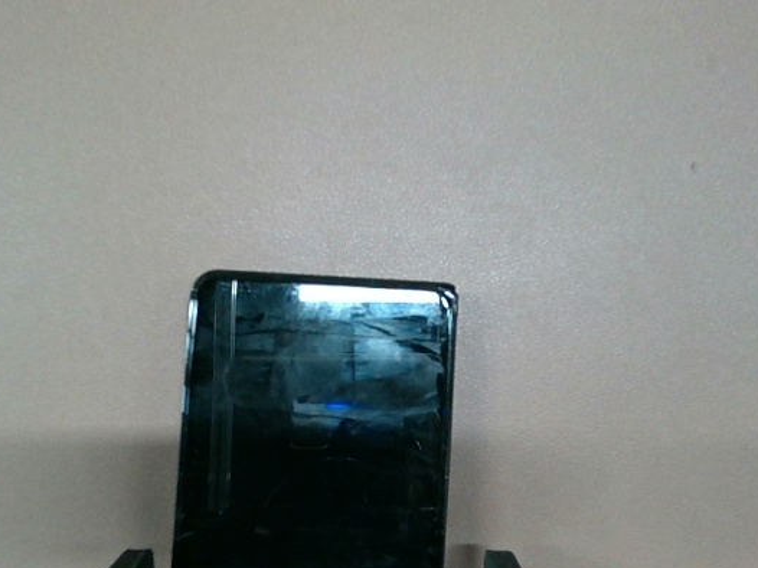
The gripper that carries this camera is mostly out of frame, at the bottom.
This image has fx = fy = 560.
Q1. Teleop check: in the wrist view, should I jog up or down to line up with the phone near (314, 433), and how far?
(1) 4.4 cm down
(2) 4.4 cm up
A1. (2)

